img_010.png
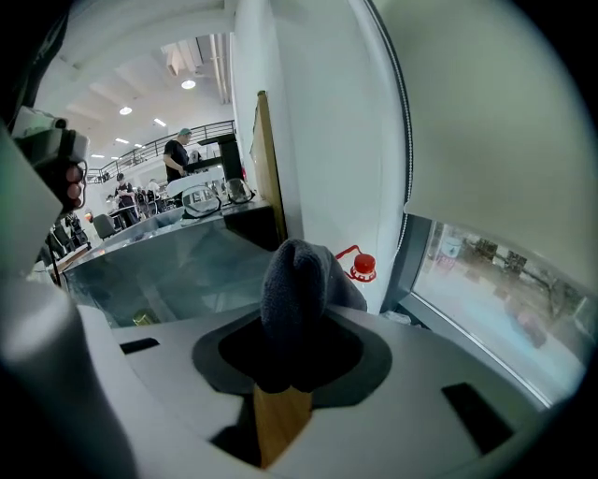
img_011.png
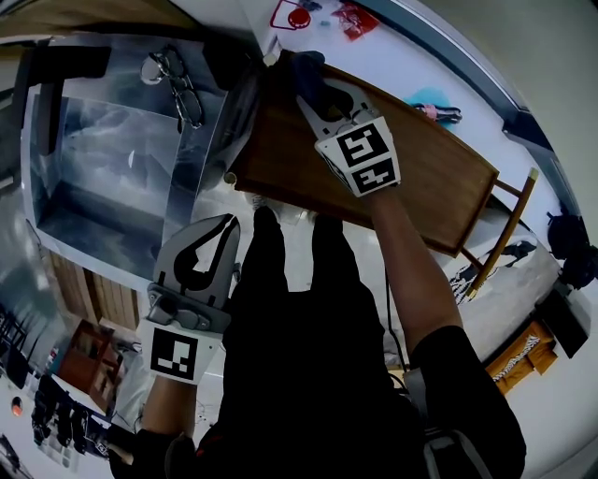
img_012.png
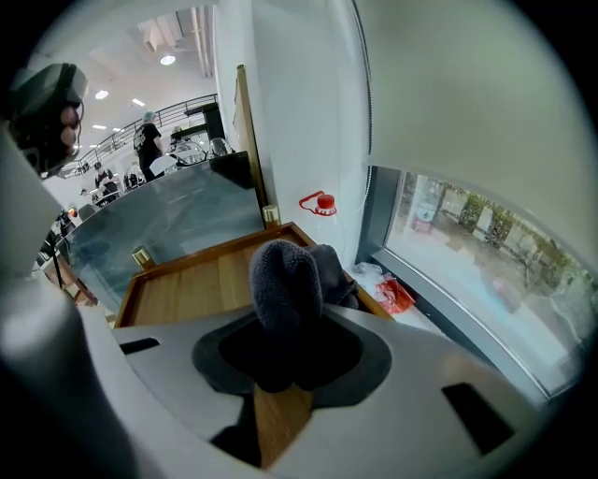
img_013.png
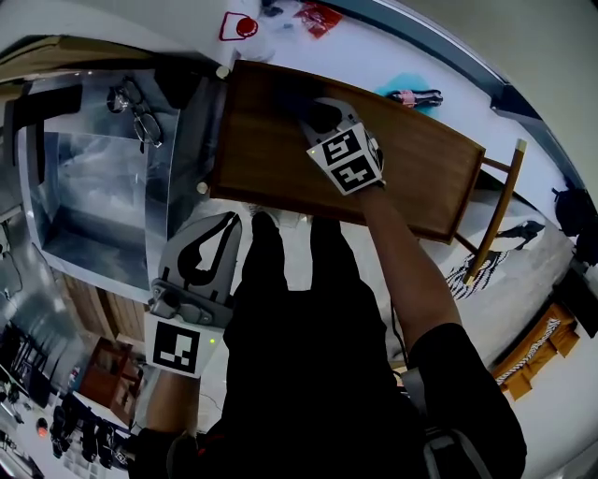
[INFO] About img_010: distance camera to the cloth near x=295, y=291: 7.2 cm
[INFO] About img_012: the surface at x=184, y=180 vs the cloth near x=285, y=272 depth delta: 10.3 cm
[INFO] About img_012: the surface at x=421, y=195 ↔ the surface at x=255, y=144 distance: 54.8 cm
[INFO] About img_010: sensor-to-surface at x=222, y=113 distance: 436.5 cm
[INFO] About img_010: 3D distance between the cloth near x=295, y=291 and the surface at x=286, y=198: 19.2 cm
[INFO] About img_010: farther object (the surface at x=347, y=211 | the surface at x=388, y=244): the surface at x=388, y=244
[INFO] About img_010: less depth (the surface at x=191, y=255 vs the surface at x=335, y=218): the surface at x=191, y=255
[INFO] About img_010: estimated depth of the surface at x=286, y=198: 23.9 cm
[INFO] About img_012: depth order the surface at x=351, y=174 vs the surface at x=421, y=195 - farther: the surface at x=421, y=195
